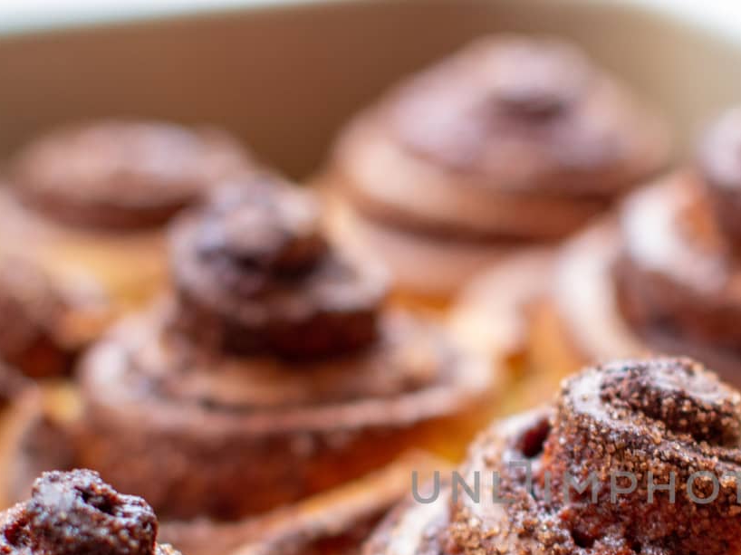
Q1. What's the straight distance from pixel <365, 381> over to the sugar-dusted bun top at <123, 173> (centimetres)? No need to be exact. Answer in JSON.
A1. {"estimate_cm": 12}

Q2. What's the straight distance from pixel <649, 81> over to pixel <633, 6> (centimetres)? No need to be exact. Answer in JSON.
A2. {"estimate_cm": 2}

Q3. I'm trying to tell which is farther from the camera, pixel <365, 381> or the sugar-dusted bun top at <123, 173>. Answer in JSON.
A3. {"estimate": "sugar-dusted bun top at <123, 173>"}

Q4. Please report the distance between the lens and pixel <649, 81>. [centimetres] No need to be exact. Answer in JSON.
A4. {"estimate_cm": 58}

